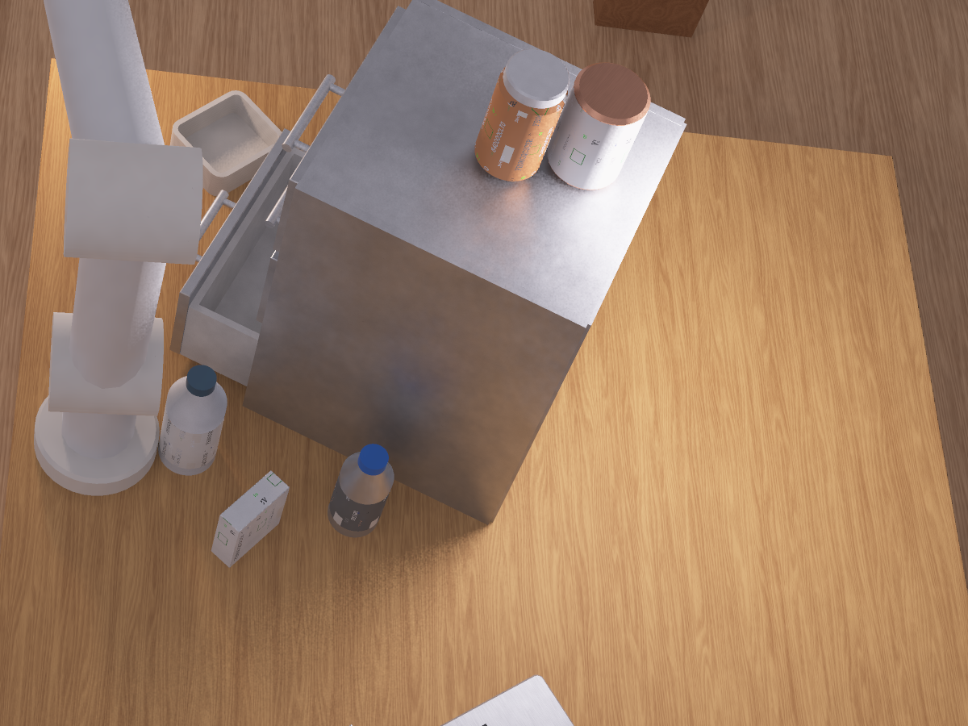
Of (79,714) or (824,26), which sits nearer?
(79,714)

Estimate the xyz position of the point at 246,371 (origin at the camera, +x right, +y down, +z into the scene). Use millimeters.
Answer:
(-258, 9, 2178)

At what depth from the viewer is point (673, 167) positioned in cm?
251.4

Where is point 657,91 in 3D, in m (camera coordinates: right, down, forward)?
(0.309, -0.485, 3.586)

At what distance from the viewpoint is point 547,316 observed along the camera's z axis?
186.3 cm

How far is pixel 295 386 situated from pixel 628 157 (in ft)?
1.438

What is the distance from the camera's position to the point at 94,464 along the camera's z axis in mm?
2085

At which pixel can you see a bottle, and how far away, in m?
(192,422), 2.050 m

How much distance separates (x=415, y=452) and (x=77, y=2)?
61.6 centimetres

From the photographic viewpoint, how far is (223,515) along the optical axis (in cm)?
203.1

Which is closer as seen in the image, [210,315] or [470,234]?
[470,234]

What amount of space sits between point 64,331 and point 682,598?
72.9cm

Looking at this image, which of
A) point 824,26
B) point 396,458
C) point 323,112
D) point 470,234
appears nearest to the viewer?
point 470,234

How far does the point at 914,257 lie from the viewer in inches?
138.48

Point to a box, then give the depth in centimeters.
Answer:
[249, 519], 203.6 centimeters

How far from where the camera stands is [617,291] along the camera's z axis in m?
2.394

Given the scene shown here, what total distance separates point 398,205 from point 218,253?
0.336 m

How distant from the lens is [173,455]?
2111mm

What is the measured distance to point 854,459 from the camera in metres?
2.344
